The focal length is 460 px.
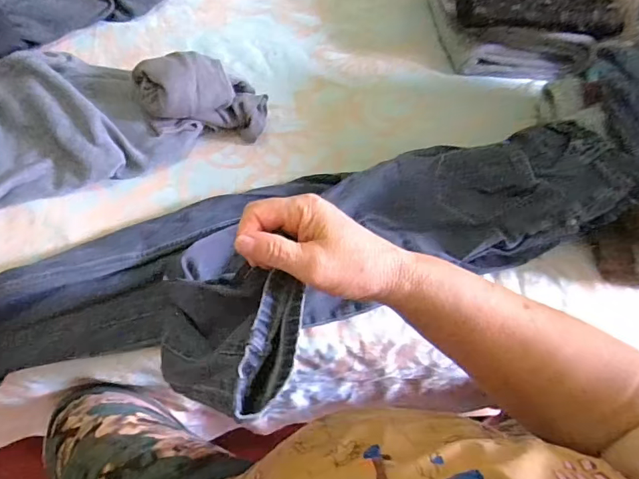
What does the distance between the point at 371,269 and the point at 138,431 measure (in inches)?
15.76

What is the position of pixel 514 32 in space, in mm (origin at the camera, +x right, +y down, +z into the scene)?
(306, -335, 816)

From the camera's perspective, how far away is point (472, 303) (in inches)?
13.75

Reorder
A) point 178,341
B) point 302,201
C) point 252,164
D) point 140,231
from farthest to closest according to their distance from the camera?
point 252,164, point 140,231, point 178,341, point 302,201

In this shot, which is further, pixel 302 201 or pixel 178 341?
pixel 178 341

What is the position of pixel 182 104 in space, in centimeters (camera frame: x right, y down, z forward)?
(-19.1, -18.7, 61.8)

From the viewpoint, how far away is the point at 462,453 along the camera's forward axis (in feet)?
0.99

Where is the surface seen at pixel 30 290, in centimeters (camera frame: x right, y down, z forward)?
(-34.0, 6.0, 49.8)

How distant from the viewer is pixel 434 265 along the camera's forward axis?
35.6 centimetres

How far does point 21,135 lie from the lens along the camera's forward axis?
23.77 inches

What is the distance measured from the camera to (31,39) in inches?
27.72

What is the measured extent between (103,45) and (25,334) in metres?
0.52

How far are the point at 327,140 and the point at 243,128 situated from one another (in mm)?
135

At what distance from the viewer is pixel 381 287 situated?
1.119 feet

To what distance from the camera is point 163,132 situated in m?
0.64

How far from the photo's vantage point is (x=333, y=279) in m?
0.33

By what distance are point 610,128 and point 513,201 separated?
0.19m

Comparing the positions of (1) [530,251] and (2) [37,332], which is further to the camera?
(1) [530,251]

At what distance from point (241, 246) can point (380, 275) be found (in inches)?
3.93

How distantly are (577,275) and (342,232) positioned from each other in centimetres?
50.1

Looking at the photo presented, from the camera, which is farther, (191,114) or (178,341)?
(191,114)

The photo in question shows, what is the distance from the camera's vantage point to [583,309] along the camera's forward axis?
70.7 cm

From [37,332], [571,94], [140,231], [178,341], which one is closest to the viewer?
[178,341]
